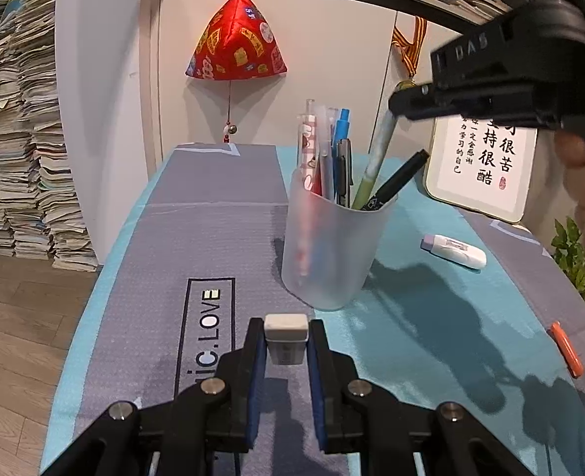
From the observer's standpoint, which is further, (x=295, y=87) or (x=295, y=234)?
(x=295, y=87)

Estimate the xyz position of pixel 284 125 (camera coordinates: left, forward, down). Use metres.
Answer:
(0.019, 0.680, -0.265)

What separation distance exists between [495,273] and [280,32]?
1.961ft

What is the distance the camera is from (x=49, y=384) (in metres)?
0.544

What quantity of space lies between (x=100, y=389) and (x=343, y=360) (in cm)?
16.2

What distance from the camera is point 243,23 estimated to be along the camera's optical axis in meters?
0.440

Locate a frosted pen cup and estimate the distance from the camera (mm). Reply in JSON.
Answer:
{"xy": [332, 245], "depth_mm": 198}

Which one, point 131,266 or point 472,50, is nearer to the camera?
point 472,50

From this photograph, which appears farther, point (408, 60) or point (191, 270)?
point (408, 60)

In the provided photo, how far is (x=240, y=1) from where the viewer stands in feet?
1.497

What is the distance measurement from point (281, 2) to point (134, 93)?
1.203ft

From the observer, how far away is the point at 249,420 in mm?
69

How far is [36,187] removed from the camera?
712mm

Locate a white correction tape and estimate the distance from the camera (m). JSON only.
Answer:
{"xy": [454, 249], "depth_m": 0.297}

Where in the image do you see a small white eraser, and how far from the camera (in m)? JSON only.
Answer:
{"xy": [285, 338], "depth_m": 0.114}

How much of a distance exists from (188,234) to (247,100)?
466mm

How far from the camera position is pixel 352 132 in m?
0.701

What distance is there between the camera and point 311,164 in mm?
209

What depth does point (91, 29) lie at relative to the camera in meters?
0.421

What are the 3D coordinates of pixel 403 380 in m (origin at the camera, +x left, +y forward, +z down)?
(-0.079, 0.187, 0.100)
